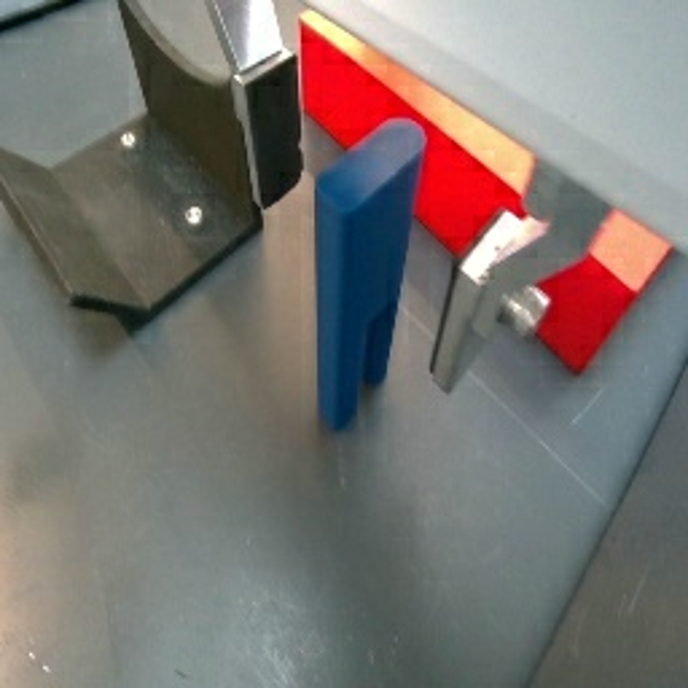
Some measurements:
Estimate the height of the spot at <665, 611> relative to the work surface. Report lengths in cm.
Its height is 2.9 centimetres.
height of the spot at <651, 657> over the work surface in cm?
Its height is 2.9 centimetres.
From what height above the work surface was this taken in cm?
It's 17.8 centimetres up.
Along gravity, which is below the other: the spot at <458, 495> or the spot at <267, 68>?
The spot at <458, 495> is lower.
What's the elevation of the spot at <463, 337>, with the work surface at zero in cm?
Its height is 8.1 centimetres.
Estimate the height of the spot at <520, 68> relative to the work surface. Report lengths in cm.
Its height is 14.3 centimetres.
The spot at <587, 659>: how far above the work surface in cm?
It's 1.8 centimetres up.
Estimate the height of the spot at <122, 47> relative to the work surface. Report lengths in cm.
Its height is 0.0 centimetres.
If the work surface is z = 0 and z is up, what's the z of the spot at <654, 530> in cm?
Its height is 2.0 centimetres.
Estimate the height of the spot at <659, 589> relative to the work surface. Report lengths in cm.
Its height is 2.6 centimetres.
